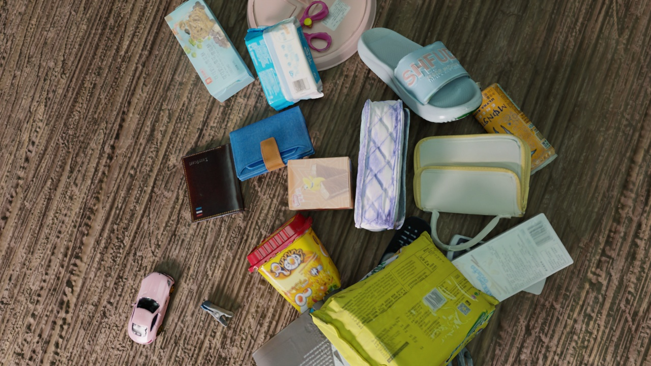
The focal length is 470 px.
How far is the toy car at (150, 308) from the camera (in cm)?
79.1
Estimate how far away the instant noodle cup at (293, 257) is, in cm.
72.9
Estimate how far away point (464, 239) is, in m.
0.712
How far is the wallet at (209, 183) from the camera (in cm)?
80.5
